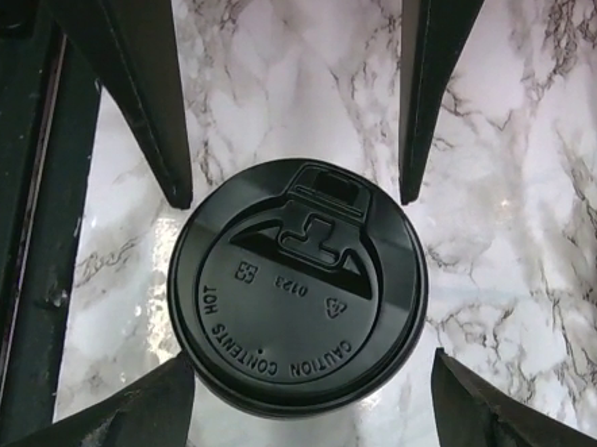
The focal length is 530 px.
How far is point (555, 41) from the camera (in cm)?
35.8
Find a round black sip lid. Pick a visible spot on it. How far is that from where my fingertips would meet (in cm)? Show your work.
Where the fingertips would meet: at (310, 372), depth ≈ 14.9 cm
Round black sip lid: at (299, 272), depth ≈ 17.2 cm
Forward = object depth - fingertip depth = 17.2 - 14.9 = 2.3 cm
Right of the fingertips ≈ -0.5 cm
Down from the fingertips ≈ -2.9 cm
Straight-line distance = √(forward² + right² + down²) = √(2.3² + (-0.5)² + (-2.9)²) = 3.7 cm
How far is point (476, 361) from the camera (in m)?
0.29
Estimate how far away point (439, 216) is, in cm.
31.5
